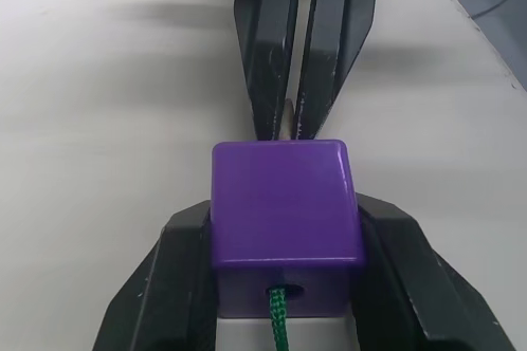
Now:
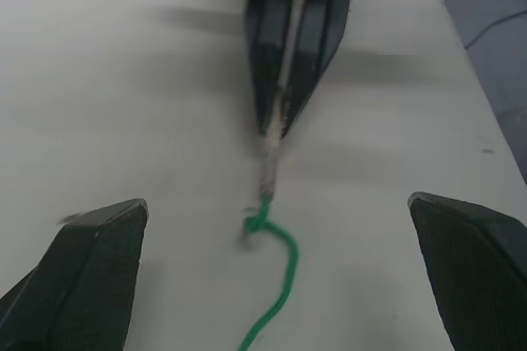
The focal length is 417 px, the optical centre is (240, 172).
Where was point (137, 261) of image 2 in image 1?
on the gripper
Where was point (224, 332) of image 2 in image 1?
out of view
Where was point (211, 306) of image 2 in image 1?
out of view
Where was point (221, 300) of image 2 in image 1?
out of view
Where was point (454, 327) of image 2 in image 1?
on the gripper
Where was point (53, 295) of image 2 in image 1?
on the gripper
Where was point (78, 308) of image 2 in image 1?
on the gripper
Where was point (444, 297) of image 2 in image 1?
on the gripper
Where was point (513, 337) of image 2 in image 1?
on the gripper
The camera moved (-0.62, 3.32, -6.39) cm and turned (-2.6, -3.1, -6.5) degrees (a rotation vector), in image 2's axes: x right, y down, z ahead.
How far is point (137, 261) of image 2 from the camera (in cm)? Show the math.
Same point in image 1: it moves with the camera, so can't triangulate
Depth by eye ≈ 9.3 cm
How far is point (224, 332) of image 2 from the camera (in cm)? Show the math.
Same point in image 1: out of view, so can't triangulate
Depth by eye ≈ 11.9 cm
